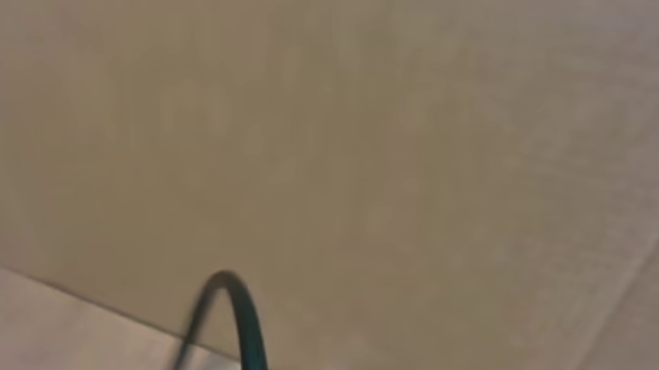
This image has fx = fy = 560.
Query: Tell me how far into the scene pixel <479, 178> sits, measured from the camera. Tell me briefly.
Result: Depth: 0.249 m.
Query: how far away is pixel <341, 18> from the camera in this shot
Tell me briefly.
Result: 0.227 m from the camera.
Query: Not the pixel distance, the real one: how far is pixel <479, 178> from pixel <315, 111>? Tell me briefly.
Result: Best guess: 0.077 m.
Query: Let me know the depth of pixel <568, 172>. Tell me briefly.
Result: 0.234 m or so.
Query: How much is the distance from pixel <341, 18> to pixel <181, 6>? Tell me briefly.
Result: 0.075 m or so.
